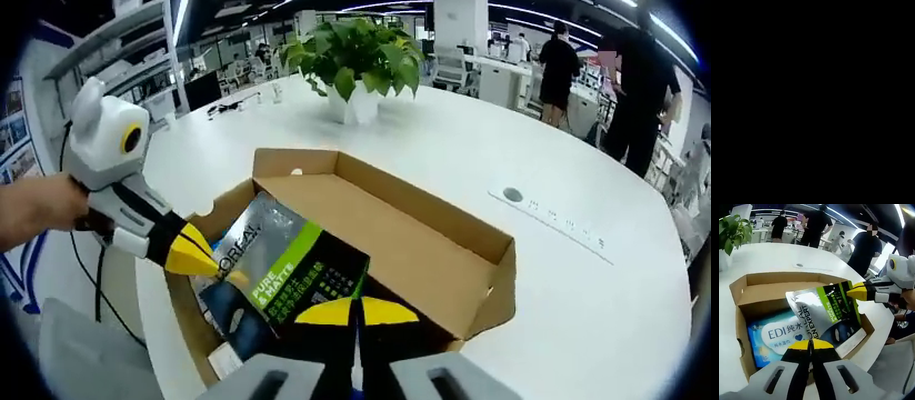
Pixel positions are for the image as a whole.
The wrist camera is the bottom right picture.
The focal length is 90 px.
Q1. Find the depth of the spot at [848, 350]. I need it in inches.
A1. I'd estimate 6.2 in.

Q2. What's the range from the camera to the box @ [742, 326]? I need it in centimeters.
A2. 10.6 cm, roughly.

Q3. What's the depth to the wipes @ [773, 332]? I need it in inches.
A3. Estimated at 6.0 in.

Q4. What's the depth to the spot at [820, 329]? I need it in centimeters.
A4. 14.1 cm.

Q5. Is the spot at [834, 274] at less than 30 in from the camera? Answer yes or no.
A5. yes

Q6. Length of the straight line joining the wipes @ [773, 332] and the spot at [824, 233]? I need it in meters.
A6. I get 2.306 m.

